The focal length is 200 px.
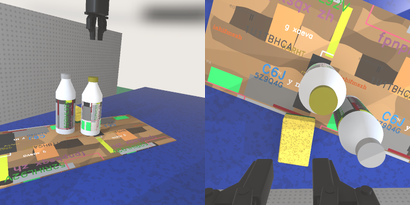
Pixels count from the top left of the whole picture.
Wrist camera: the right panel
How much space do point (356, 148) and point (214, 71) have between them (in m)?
0.298

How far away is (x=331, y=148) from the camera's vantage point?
1.360 feet

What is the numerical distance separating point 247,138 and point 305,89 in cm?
22.9

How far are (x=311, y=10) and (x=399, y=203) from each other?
751 millimetres

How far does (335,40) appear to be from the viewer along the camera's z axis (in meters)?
0.361

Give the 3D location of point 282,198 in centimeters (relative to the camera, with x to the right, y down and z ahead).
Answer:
(-10.1, 38.1, 81.4)

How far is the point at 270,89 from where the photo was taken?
38.8cm

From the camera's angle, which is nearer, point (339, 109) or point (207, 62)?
point (339, 109)

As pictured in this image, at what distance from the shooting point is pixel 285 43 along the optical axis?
0.367 m

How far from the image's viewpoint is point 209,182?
17.65 inches

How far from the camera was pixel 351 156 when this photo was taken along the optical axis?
0.416 m

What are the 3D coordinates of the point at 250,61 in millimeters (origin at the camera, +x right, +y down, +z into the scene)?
(-105, -76, 377)

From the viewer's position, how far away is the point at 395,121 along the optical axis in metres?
0.391

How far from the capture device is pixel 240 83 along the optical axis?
0.389m

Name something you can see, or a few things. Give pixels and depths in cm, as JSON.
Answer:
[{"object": "sponge", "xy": [296, 139], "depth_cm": 37.4}, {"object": "bottle", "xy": [322, 94], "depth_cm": 21.0}]

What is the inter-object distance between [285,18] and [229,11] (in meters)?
0.098
